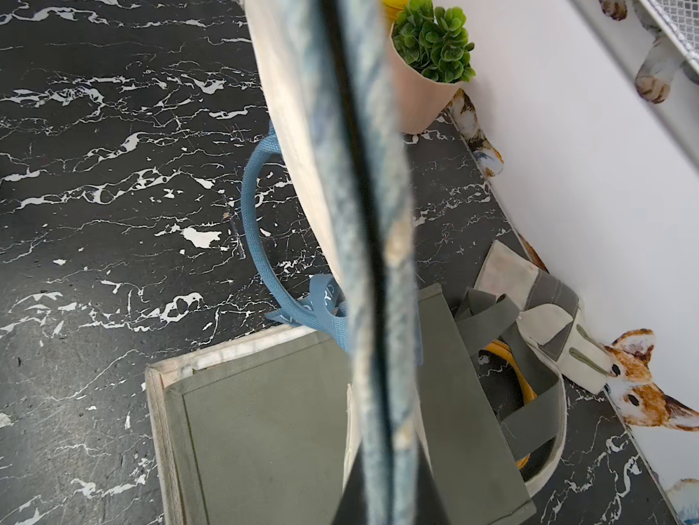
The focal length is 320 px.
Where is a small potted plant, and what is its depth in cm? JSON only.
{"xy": [429, 37], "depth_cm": 45.1}
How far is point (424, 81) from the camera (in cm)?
46.1
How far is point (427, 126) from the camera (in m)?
0.561
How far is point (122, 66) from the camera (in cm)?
43.9
